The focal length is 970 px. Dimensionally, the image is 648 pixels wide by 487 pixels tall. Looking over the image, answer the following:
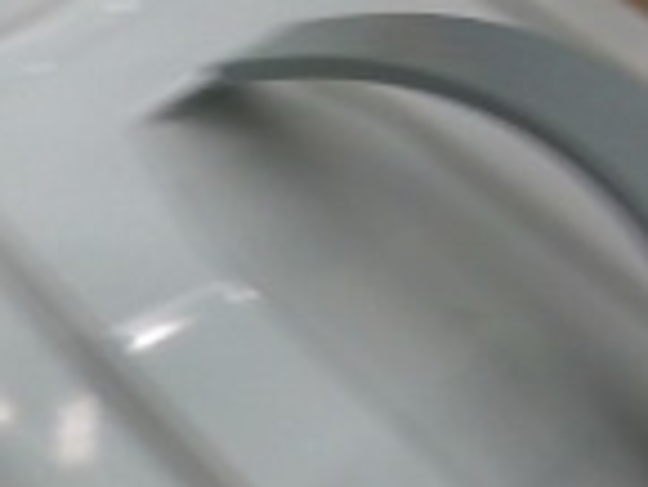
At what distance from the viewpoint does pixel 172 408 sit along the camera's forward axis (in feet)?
0.487

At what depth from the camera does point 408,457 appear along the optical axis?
0.153 meters

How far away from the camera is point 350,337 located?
16.4cm

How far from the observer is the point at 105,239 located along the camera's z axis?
0.538 ft

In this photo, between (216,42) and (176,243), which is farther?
(216,42)

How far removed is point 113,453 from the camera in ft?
0.465

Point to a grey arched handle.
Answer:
(542, 122)

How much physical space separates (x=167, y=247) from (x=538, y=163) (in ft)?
0.248

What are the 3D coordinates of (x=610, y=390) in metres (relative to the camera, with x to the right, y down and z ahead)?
(0.046, 0.024, 0.169)

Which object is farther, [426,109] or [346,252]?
[426,109]

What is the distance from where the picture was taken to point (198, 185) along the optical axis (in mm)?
176

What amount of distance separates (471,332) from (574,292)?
0.073 ft

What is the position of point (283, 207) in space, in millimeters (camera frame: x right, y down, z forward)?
(-8, -6, 177)

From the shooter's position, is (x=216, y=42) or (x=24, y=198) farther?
(x=216, y=42)

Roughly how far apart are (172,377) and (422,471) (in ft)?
0.135

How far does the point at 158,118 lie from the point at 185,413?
61 mm

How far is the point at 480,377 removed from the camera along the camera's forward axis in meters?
0.165

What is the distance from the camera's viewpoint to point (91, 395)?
146 millimetres
